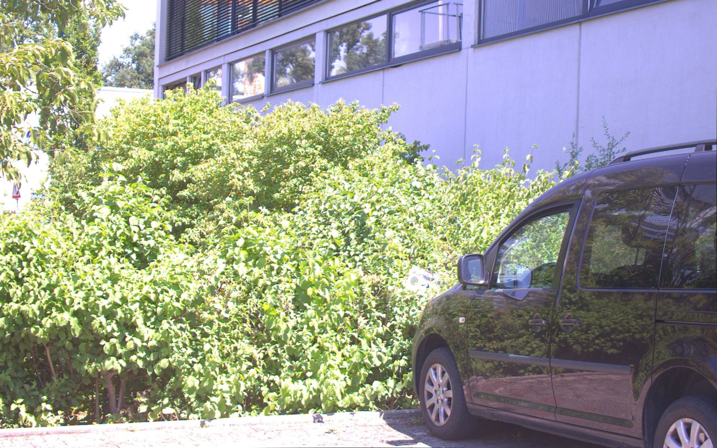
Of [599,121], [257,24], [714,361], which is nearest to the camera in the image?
[714,361]

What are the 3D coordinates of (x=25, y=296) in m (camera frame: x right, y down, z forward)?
(-2.11, 0.49, 8.20)

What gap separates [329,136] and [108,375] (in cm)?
852

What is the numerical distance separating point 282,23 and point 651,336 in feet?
66.2

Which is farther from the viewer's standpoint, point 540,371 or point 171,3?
point 171,3

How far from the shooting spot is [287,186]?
1683cm

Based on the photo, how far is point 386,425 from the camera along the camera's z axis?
9074 millimetres

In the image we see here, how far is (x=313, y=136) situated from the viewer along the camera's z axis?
16.4 metres

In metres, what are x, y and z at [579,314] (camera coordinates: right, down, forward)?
(1.24, 0.53, 7.12)

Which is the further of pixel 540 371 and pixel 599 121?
pixel 599 121

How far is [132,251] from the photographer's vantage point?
354 inches

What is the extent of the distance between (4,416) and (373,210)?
4.95m

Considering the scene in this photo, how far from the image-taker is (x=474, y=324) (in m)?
8.17

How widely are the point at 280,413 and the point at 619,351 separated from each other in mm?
3144

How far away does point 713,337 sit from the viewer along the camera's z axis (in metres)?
6.08

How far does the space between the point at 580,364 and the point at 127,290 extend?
3.19 m

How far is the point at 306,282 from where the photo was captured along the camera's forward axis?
9.59 metres

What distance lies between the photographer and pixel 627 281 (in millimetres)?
6850

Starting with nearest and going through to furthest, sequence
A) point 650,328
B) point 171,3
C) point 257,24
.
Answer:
1. point 650,328
2. point 257,24
3. point 171,3

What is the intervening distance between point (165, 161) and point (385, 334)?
13.2m

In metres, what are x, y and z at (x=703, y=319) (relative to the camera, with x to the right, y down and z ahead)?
(1.66, 0.47, 6.10)

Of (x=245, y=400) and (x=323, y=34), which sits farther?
(x=323, y=34)

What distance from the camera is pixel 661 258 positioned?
6.49m
